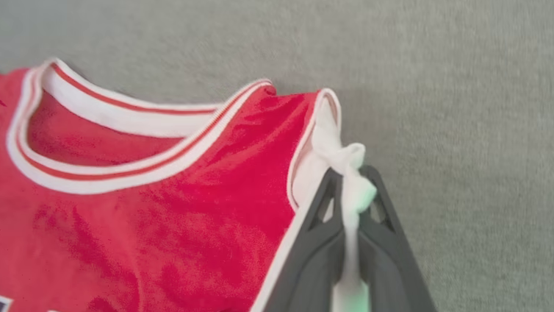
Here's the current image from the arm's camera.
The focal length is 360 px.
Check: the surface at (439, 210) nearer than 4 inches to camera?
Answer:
Nope.
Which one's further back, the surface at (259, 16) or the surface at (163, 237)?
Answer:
The surface at (259, 16).
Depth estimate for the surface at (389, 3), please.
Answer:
9 inches.
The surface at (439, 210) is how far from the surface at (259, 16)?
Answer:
7 inches.
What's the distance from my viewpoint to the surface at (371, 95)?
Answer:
8 inches.
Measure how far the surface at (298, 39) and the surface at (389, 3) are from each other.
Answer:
3 inches.
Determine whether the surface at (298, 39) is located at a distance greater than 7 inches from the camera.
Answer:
Yep.
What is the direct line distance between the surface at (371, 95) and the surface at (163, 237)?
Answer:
5 inches.
